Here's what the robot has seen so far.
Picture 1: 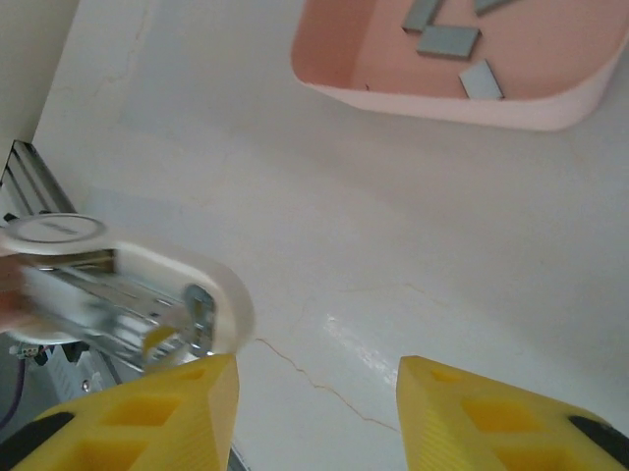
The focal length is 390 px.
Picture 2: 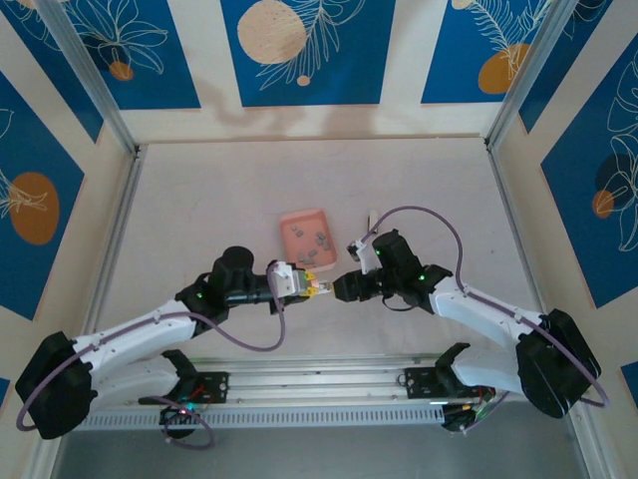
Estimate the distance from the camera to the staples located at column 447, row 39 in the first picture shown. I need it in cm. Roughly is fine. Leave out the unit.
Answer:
18
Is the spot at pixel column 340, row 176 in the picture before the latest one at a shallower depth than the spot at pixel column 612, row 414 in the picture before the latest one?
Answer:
No
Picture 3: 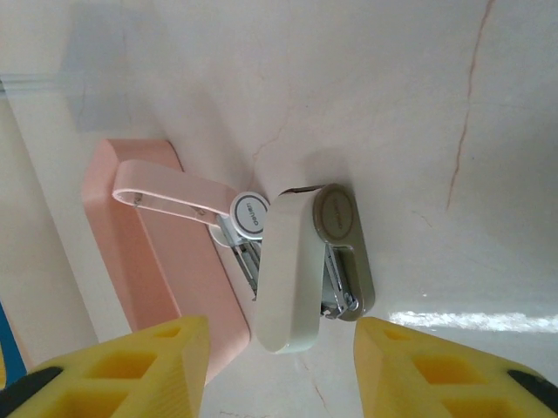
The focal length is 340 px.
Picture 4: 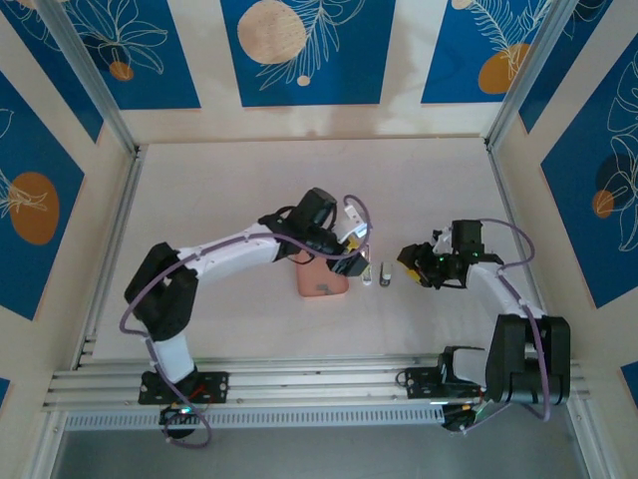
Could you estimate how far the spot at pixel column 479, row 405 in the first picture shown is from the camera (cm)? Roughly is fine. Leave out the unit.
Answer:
7
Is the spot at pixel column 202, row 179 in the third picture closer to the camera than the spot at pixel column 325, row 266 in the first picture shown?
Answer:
Yes
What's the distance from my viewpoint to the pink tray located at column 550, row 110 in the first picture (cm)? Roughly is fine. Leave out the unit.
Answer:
12
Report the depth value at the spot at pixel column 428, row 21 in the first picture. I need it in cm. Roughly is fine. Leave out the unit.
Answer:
18
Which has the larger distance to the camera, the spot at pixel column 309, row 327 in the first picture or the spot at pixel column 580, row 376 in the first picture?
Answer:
spot at pixel column 309, row 327 in the first picture
